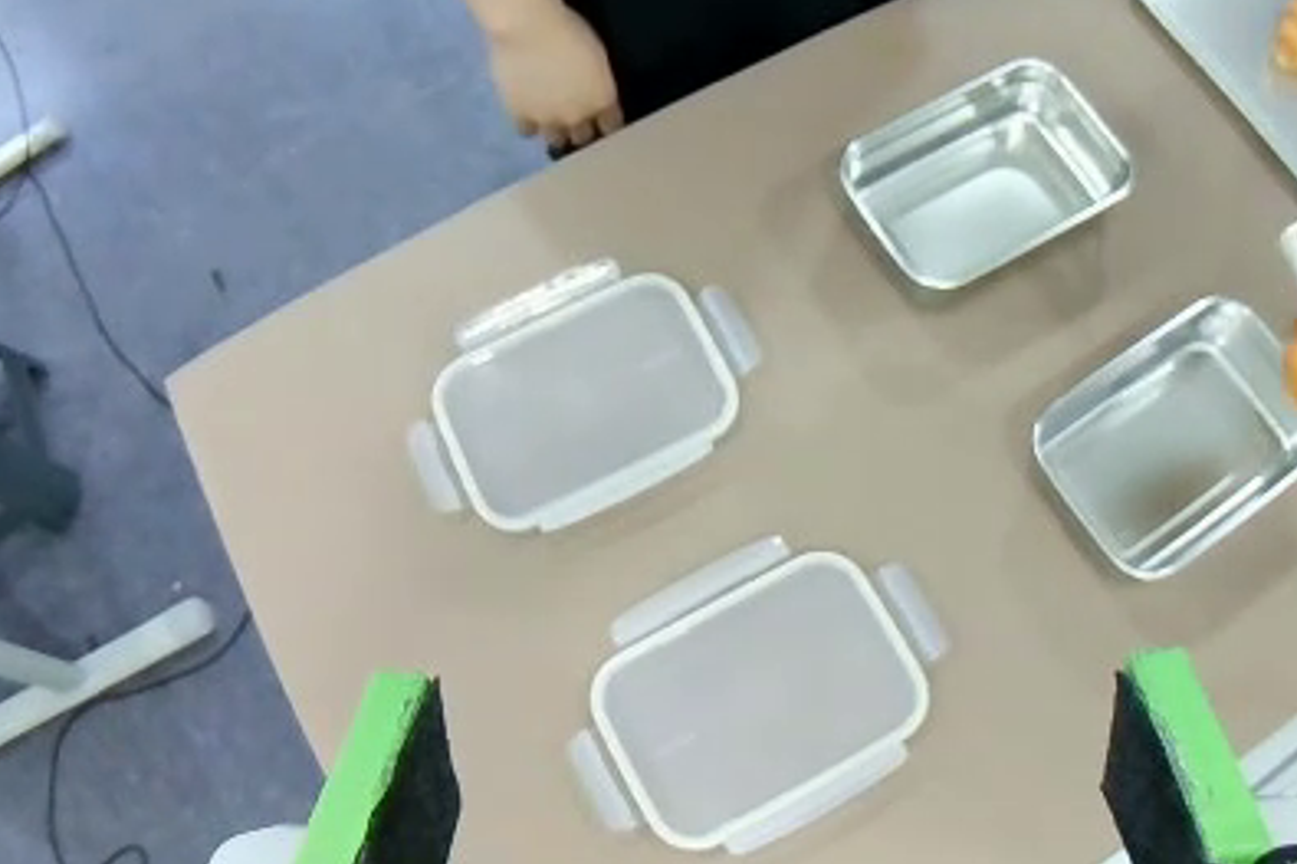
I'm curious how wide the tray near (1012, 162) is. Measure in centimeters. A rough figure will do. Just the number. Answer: 12
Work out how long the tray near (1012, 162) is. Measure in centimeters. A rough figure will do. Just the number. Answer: 18
